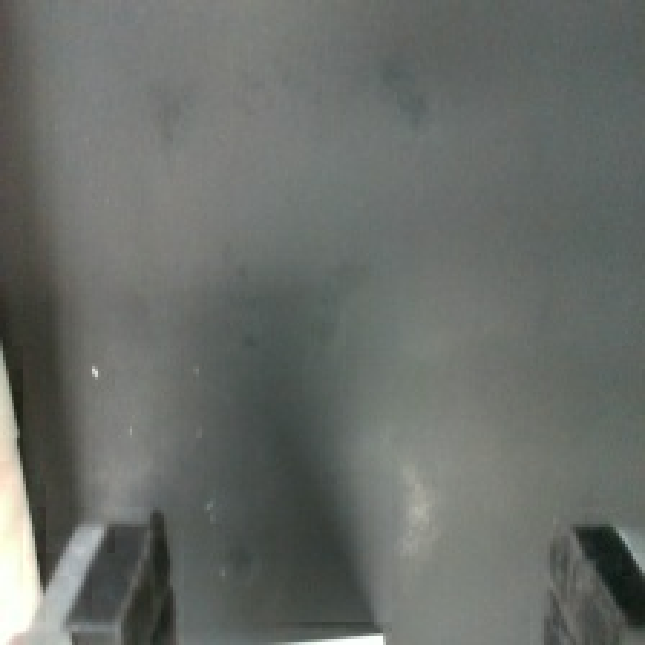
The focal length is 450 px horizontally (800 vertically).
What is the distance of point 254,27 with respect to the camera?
0.387 feet

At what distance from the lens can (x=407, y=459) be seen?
150 millimetres

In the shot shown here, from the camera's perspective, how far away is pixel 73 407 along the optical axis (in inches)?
5.38

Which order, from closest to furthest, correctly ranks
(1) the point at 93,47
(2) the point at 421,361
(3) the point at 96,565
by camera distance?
(3) the point at 96,565, (1) the point at 93,47, (2) the point at 421,361

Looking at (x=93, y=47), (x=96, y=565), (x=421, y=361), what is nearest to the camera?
(x=96, y=565)

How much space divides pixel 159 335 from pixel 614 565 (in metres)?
0.115

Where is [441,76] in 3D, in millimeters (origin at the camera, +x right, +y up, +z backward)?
(31, 37, -125)

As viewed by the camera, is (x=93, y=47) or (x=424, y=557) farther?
(x=424, y=557)

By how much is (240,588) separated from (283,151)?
8.6 centimetres

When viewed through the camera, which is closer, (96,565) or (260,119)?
(96,565)

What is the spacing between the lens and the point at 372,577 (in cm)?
16.0

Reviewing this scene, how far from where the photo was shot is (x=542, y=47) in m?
0.125

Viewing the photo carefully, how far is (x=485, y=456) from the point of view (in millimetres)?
153

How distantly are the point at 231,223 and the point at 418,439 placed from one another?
7.1cm

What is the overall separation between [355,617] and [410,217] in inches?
3.30

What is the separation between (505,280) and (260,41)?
0.270 ft

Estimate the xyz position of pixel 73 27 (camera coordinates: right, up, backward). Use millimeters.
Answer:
(-64, 41, -115)

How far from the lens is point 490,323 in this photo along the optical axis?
142mm

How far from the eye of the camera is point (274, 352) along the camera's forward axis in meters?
0.138

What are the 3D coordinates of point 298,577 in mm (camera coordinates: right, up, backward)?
(-10, -50, -157)

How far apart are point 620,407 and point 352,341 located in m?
0.092

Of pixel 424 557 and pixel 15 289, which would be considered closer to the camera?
pixel 15 289

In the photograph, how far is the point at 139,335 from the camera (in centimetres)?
13.4
